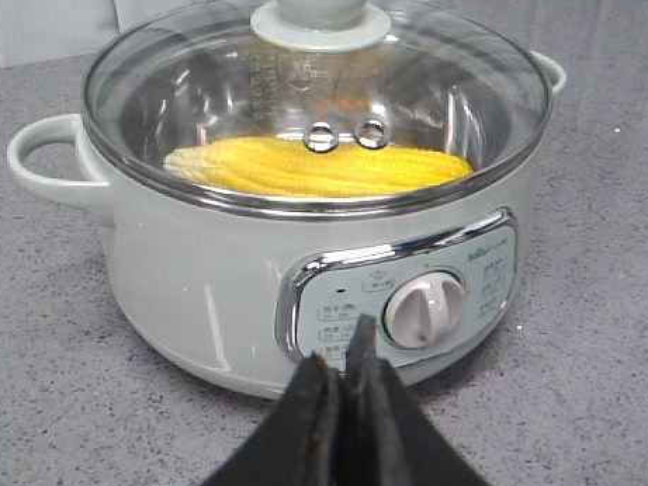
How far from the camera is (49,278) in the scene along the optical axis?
1.449 feet

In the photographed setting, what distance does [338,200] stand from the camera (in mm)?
272

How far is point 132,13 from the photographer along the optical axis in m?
0.704

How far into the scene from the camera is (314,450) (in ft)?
0.277

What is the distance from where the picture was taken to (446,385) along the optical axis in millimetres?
373

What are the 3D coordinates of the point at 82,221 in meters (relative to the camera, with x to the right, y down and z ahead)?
(-0.168, -0.015, 0.490)

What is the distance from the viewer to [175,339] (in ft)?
1.097

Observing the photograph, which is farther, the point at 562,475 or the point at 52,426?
the point at 52,426

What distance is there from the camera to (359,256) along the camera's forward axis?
28.1 centimetres

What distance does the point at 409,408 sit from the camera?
9.3 cm

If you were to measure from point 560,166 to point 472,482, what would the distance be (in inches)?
20.31

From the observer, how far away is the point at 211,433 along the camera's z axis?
35.0 centimetres

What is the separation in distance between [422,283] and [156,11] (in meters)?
0.538

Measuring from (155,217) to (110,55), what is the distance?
0.417 ft

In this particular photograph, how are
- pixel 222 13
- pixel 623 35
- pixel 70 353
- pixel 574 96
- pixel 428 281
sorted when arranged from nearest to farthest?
1. pixel 428 281
2. pixel 70 353
3. pixel 222 13
4. pixel 574 96
5. pixel 623 35

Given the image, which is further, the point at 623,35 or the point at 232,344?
the point at 623,35

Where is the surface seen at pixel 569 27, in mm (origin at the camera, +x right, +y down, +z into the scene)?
(282, -247, 785)

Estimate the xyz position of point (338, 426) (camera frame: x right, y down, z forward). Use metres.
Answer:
(0.002, 0.028, 0.103)

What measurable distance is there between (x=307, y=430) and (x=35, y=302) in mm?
379

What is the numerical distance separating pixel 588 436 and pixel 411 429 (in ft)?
0.977

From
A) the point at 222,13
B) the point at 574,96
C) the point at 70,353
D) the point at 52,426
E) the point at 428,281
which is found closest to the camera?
the point at 428,281

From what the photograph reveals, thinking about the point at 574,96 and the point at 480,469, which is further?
the point at 574,96

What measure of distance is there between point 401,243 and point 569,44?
1.853 feet
